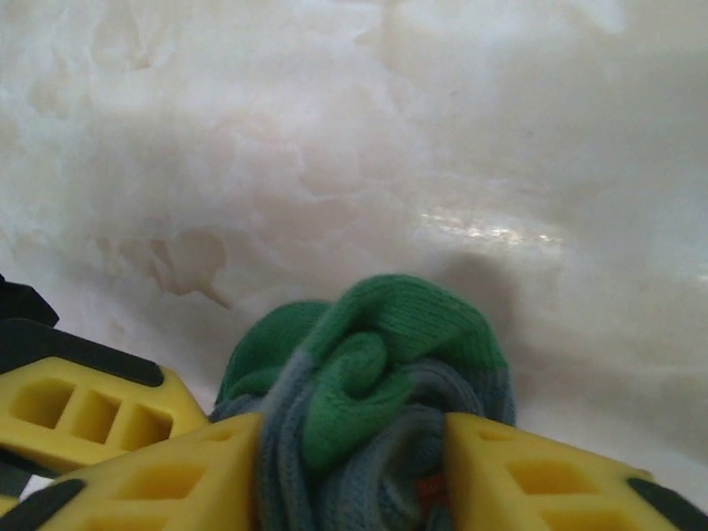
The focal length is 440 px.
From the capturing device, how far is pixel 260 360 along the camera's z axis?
5.10 inches

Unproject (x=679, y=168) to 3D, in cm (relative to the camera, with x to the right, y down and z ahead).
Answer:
(6.8, -2.1, 9.0)

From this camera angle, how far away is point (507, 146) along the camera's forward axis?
105 millimetres

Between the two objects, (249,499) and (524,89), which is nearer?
(249,499)

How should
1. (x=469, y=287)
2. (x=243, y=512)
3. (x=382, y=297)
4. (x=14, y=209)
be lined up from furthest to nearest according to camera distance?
(x=14, y=209) → (x=469, y=287) → (x=382, y=297) → (x=243, y=512)

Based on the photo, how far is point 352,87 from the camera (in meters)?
0.122

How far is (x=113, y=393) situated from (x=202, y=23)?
12.1cm

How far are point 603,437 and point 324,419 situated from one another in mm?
70

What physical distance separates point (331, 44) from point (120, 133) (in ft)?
0.326

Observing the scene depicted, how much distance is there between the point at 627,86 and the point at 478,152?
0.033m

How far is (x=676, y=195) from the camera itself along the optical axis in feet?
0.297

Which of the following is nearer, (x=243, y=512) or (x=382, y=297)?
(x=243, y=512)

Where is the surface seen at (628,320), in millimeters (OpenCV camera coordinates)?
(62, 11, 97)

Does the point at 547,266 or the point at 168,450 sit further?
the point at 547,266

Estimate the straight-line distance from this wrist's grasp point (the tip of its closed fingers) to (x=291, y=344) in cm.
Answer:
4.1

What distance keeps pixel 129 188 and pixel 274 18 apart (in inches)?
3.51

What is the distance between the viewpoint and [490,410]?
9.8cm

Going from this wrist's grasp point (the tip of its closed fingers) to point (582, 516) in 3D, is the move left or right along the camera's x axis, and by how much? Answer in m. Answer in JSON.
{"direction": "right", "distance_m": 0.030}

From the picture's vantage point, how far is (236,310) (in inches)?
6.04

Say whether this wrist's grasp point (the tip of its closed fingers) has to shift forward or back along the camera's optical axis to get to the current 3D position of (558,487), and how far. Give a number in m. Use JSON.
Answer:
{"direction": "back", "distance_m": 0.023}

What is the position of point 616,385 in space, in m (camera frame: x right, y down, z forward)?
(0.061, 0.027, 0.100)

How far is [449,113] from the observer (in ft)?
0.363

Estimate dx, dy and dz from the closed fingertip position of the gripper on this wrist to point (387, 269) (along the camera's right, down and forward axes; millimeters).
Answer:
(9, -36, 31)

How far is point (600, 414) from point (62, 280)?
22.3cm

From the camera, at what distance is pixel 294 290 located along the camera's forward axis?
0.460 feet

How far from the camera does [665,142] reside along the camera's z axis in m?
0.090

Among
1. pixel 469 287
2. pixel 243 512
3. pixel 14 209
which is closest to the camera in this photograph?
pixel 243 512
